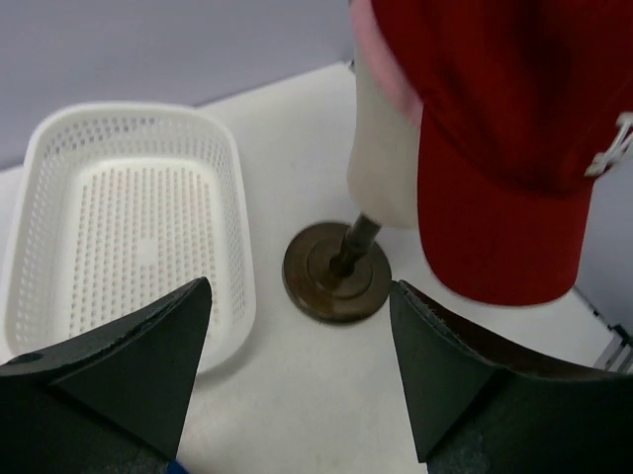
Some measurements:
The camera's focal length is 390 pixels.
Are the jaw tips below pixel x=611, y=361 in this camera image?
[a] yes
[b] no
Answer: b
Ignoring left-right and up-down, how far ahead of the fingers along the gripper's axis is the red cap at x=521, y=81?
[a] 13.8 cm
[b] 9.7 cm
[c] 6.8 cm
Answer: b
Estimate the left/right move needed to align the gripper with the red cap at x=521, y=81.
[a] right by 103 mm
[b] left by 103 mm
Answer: a
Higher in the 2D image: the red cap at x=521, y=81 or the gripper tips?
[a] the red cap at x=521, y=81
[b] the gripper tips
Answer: a
